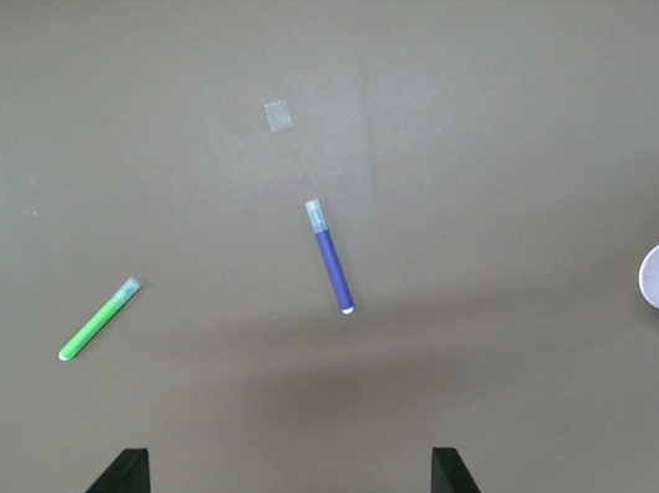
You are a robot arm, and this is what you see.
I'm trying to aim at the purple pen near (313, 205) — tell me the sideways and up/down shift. Right by 1 mm, then up by 110 mm.
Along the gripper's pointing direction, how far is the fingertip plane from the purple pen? 374 mm.
